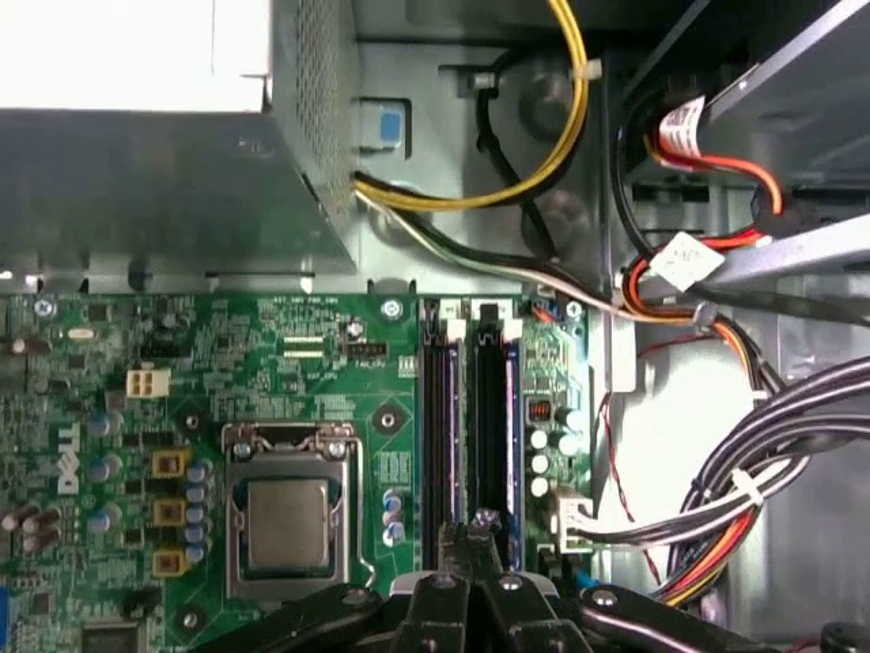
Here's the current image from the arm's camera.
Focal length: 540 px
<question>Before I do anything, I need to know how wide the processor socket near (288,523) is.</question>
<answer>30 mm</answer>
